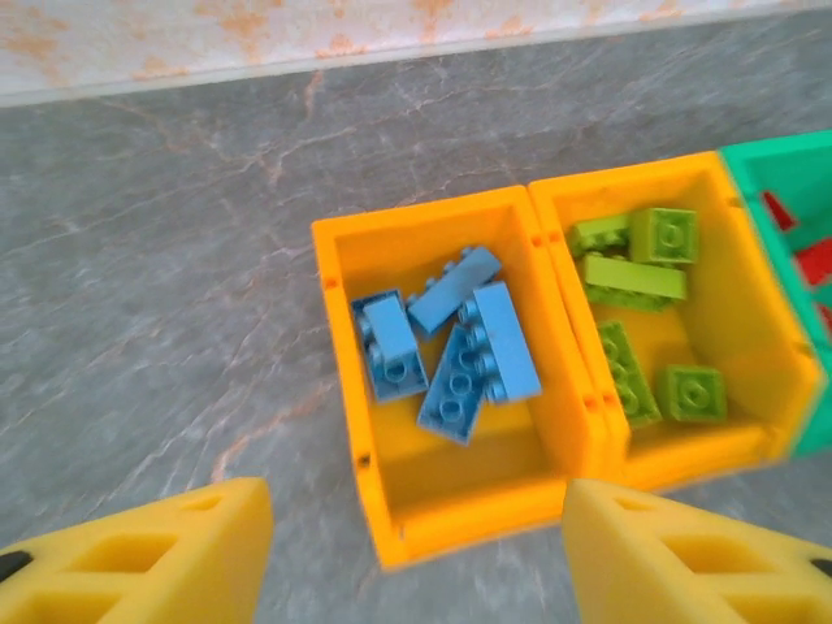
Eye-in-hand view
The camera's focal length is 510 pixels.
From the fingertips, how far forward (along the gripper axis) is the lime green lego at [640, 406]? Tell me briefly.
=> 0.185 metres from the fingertips.
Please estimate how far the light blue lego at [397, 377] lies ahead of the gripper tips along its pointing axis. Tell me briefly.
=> 0.185 metres from the fingertips.
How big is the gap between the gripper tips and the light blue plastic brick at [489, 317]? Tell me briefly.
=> Close to 0.192 metres.
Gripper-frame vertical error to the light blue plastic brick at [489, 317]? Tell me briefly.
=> It's 0.052 metres down.
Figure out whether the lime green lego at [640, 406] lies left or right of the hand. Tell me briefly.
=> I'd say right.
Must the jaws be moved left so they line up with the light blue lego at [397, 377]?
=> Yes.
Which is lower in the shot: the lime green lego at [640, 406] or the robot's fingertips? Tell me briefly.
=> The robot's fingertips are lower in the shot.
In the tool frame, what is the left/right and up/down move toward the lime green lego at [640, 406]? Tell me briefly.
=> Shift 0.135 metres right and 0.113 metres down.
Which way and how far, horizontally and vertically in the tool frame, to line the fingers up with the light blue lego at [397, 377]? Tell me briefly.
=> It's 0.011 metres left and 0.093 metres down.
